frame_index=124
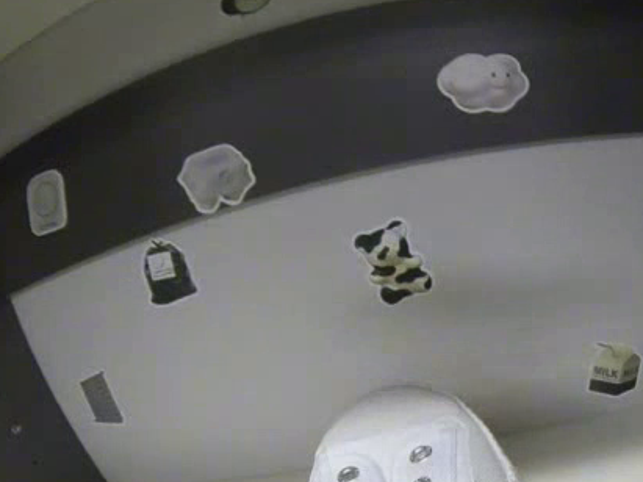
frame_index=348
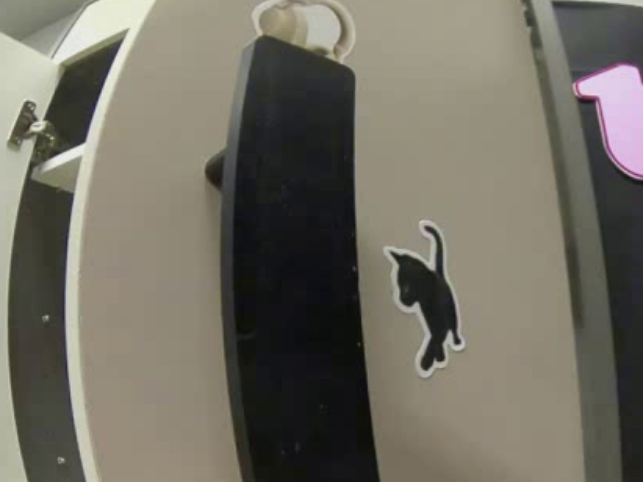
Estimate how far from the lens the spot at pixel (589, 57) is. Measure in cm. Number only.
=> 85.7
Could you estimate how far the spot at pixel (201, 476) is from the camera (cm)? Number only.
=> 10.9
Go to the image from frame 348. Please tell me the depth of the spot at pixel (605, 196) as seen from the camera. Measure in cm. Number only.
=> 75.4
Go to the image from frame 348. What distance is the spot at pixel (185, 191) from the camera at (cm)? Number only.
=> 13.1
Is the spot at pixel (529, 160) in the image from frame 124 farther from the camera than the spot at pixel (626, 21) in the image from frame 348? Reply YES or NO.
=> NO
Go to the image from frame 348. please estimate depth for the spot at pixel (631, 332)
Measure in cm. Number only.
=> 66.5
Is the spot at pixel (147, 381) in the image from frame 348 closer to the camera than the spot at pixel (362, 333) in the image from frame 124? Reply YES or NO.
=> YES
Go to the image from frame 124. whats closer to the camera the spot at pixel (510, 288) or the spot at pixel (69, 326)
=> spot at pixel (510, 288)
